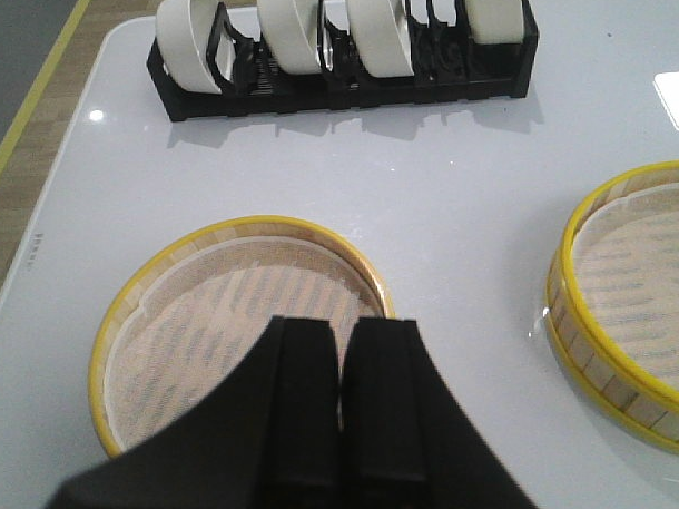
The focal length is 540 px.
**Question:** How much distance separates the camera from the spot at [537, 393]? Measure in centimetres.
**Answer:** 41.1 cm

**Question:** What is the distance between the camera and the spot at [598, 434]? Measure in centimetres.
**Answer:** 39.1 cm

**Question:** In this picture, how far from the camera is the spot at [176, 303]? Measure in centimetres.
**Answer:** 45.6 cm

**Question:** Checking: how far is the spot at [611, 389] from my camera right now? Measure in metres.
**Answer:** 0.375 m

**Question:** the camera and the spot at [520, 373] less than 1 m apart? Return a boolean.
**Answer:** True

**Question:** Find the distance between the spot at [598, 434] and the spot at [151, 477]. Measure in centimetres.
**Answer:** 39.6 cm

